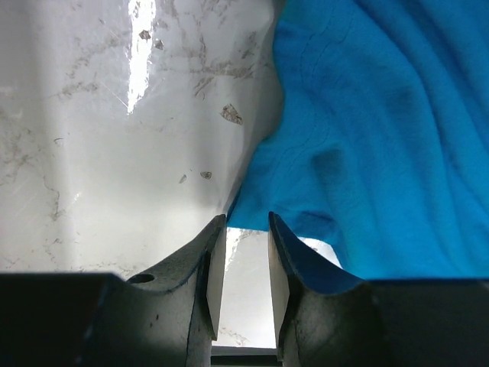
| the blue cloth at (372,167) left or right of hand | right |
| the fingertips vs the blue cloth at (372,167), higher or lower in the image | lower |
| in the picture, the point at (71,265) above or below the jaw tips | below |
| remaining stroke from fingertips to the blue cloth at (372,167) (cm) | 2 |
